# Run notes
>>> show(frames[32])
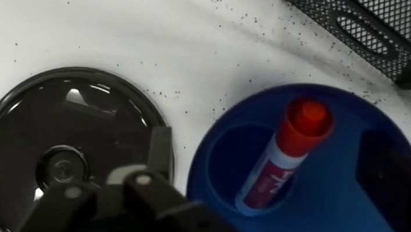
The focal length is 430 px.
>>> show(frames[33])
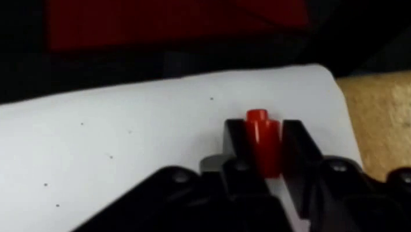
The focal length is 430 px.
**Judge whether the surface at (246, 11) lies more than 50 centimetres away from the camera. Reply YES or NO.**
YES

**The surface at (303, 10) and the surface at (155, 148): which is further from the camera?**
That's the surface at (303, 10).

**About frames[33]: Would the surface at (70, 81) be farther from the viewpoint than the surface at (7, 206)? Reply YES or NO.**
YES

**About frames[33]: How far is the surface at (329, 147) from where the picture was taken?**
The depth is 18.8 centimetres.

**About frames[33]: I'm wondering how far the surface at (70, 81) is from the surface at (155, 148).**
83.2 centimetres or so.

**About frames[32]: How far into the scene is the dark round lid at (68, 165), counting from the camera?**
It's about 25.5 centimetres away.

